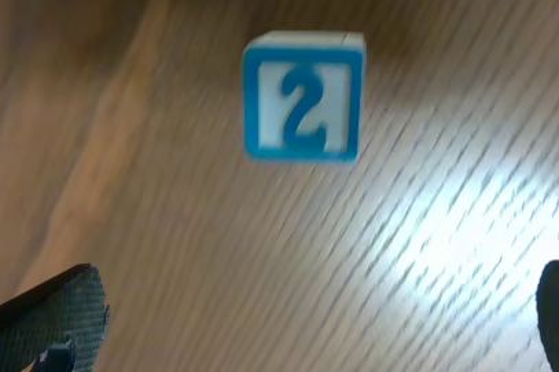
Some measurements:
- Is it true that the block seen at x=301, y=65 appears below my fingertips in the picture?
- No.
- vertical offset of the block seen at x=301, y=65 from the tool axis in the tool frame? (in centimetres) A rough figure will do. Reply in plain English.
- It's 4 centimeters up.
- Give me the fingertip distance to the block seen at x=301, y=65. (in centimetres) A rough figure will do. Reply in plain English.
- approx 5 centimeters
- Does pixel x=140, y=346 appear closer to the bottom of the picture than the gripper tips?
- Yes.
